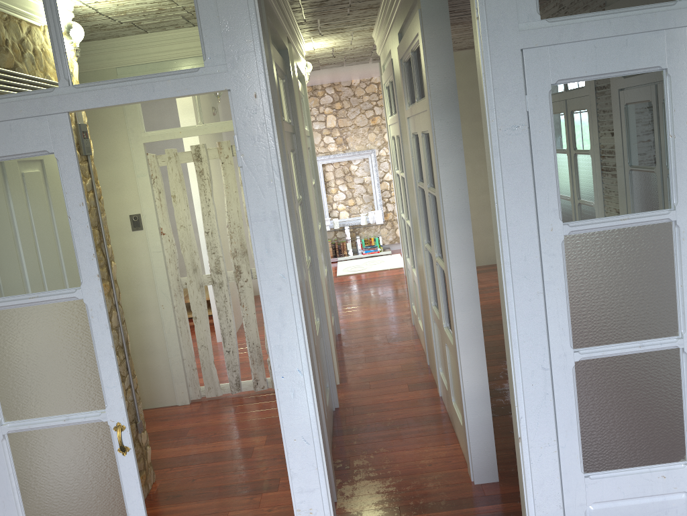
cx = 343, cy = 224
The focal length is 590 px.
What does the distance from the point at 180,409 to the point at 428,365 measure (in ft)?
6.92

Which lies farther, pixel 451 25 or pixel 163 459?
pixel 451 25

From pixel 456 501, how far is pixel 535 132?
7.24ft

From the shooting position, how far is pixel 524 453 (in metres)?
2.03

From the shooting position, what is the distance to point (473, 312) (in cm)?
319

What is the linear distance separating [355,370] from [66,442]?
11.1ft

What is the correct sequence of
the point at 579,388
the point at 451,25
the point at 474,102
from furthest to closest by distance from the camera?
the point at 474,102
the point at 451,25
the point at 579,388

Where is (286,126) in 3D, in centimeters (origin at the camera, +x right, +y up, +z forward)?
(-35, 60, 364)

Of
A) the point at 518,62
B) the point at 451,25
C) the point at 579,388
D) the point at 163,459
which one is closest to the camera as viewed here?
the point at 518,62

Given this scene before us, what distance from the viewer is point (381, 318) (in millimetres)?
6628

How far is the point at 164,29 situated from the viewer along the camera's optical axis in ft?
6.09

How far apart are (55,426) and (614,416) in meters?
1.91

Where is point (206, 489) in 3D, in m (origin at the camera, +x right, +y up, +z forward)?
(-0.84, -1.62, 3.64)

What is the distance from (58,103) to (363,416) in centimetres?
321

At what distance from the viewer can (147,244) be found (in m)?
4.80

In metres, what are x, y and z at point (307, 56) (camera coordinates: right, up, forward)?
(-0.41, 1.90, 6.70)

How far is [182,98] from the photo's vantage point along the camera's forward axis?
244 inches

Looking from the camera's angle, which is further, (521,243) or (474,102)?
(474,102)

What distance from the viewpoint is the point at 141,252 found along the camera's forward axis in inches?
189

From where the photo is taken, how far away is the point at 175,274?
192 inches

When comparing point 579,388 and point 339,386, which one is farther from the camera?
point 339,386

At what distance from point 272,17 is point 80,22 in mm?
1634

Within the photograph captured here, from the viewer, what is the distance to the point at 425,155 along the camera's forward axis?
3634 mm
